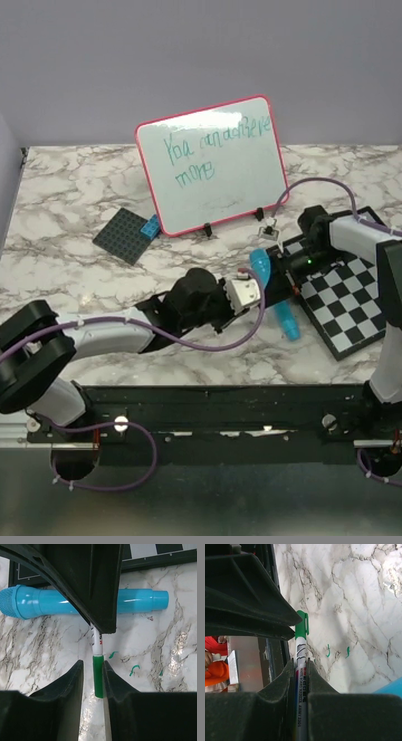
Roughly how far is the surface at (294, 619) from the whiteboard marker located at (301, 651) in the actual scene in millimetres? About 29 mm.
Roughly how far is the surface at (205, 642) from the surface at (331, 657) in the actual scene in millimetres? About 966 mm.
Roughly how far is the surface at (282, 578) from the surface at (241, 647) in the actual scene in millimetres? About 363 mm.
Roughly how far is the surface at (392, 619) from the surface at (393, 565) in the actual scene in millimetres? About 52 mm.
